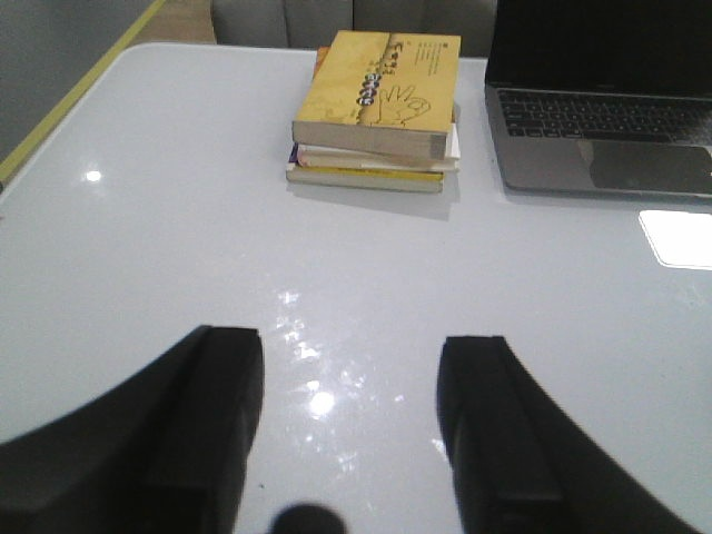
[INFO] the spot at <606, 234> depth: 494 mm
[INFO] point-to-point distance the spot at <651, 181>–the spot at <221, 17>: 669 mm
[INFO] Distance (the spot at <693, 478>, the spot at <601, 503>): 337 mm
[INFO] the spot at <601, 503> compared to the spot at <221, 17>, nearer: The spot at <601, 503>
[INFO] the spot at <651, 181> depth estimate: 537 mm
